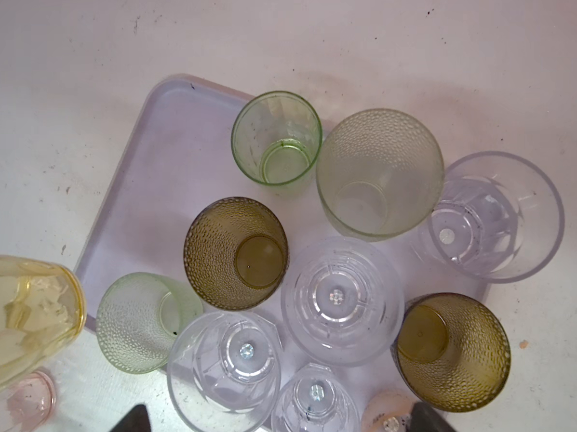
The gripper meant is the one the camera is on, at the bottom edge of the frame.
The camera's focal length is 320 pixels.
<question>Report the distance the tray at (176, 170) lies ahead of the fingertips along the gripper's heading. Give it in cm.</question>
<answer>Approximately 28.5 cm</answer>
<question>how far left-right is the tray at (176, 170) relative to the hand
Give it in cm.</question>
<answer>Left: 11.4 cm</answer>
